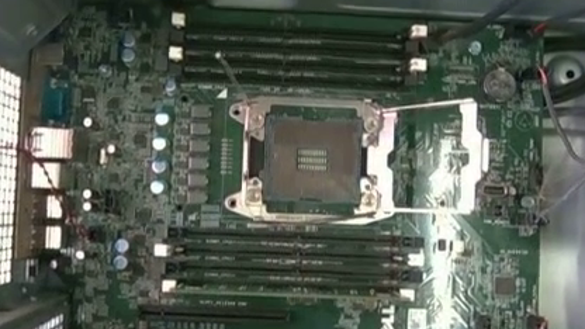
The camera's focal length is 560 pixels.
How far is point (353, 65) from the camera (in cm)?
33.9
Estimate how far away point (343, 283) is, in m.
0.336
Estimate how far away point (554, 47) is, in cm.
35.9
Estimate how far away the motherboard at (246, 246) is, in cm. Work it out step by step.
True size ≈ 28.6 cm
Edges: (71, 246), (537, 246)
Size in pixels = 537 − 71 = 466 px
Depth = focal length × true size / size in pixels = 560 × 28.6 / 466 = 34.4 cm
